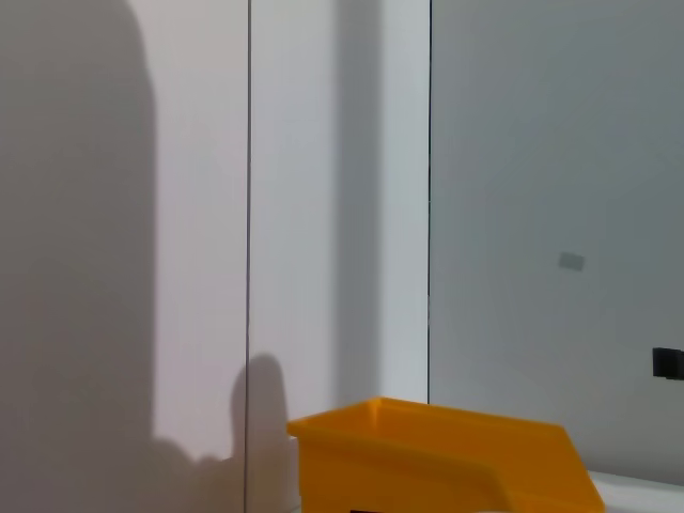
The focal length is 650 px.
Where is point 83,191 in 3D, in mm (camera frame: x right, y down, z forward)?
(-171, -46, 447)

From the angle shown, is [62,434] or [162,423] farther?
[162,423]

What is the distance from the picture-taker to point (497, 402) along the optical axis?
0.90 meters

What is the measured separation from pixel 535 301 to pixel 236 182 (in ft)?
1.56

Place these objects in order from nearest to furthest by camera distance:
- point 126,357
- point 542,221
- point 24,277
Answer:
1. point 24,277
2. point 126,357
3. point 542,221

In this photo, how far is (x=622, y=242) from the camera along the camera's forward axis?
2.671ft

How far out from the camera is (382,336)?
808 mm

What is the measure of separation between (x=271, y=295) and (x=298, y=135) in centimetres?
16.6

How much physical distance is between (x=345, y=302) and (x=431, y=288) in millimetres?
233

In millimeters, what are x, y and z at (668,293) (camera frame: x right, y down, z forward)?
(404, 41, 796)

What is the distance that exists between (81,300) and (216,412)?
0.17m

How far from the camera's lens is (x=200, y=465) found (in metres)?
0.55

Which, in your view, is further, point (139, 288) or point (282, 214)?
point (282, 214)

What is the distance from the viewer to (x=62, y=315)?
0.44 m

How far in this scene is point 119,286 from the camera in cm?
47.4

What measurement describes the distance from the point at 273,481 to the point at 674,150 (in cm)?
59.5

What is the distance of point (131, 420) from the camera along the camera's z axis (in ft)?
1.60

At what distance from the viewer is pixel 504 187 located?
87.6 centimetres

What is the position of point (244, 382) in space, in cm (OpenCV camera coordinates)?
(-8.2, 11.2, 59.1)

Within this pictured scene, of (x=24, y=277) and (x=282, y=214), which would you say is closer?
(x=24, y=277)

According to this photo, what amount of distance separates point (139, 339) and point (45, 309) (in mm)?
81

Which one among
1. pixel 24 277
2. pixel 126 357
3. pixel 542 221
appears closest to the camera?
pixel 24 277

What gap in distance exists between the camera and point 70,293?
0.44 meters
